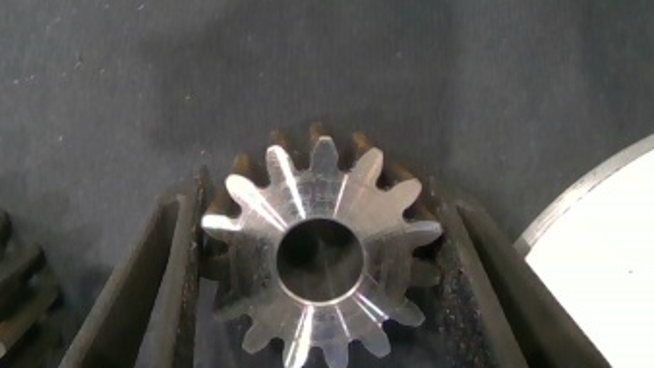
**Question:** Estimate the camera's range to the smaller gear located at (316, 248).
Options: 6.8 cm | 12.4 cm
**Answer:** 12.4 cm

**Question:** In this image, which is closer: the point at (206, 215) or the white disc located at (649, 258)?
Options: the point at (206, 215) | the white disc located at (649, 258)
**Answer:** the point at (206, 215)

**Question:** Give me the depth of the point at (368, 70).
Options: 21.2 cm | 12.6 cm
**Answer:** 12.6 cm

**Question:** Between the point at (206, 215) and the point at (146, 70), what's the distance?
Options: 3.3 cm | 8.2 cm | 5.2 cm
**Answer:** 3.3 cm

**Question:** how far is the point at (175, 16) from the smaller gear located at (316, 248) in real life
Options: 2.6 cm | 5.3 cm | 10.7 cm
**Answer:** 5.3 cm

**Question:** Checking: how far is the point at (175, 16) from my camera right now?
Options: 25.4 cm | 17.5 cm | 36.8 cm | 12.1 cm
**Answer:** 12.1 cm

**Question:** distance from camera to the point at (43, 293)?
Options: 8.3 cm | 12.4 cm
**Answer:** 12.4 cm

